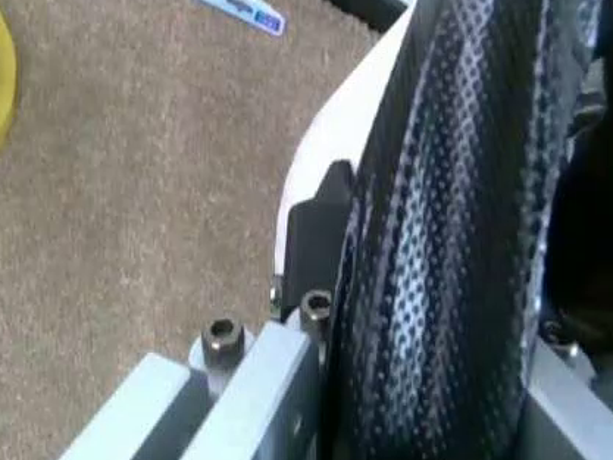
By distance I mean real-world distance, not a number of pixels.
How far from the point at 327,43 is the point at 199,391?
1.693 ft

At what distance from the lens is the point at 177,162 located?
45.8 centimetres

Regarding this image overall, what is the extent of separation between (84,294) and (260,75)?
242mm

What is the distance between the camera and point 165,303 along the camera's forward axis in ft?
1.440

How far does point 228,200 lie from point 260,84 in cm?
10.6

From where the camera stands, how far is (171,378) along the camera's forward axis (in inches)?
3.19

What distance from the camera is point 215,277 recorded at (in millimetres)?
466

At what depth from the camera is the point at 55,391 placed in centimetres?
38.6

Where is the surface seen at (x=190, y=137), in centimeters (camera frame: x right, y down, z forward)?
(-11.3, -6.9, 46.7)

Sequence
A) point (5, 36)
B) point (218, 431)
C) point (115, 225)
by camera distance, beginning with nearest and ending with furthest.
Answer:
point (218, 431) → point (5, 36) → point (115, 225)

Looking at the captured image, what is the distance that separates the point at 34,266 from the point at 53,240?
0.069 feet

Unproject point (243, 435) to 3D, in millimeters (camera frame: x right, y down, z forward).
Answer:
(-9, 22, 70)

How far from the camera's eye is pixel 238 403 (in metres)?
0.075

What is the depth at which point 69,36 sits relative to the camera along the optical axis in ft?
1.368

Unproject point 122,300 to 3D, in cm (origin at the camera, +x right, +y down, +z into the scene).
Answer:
(-16.0, 4.6, 42.1)

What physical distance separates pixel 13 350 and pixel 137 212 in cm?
12.6

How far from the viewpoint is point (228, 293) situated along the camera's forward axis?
471 mm

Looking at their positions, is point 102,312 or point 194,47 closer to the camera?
point 102,312

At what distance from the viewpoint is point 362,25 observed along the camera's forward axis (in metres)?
0.590

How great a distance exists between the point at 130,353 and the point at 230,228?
0.127 m

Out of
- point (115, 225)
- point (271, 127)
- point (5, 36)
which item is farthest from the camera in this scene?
point (271, 127)

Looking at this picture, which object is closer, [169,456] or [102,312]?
[169,456]

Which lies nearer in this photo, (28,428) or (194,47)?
(28,428)
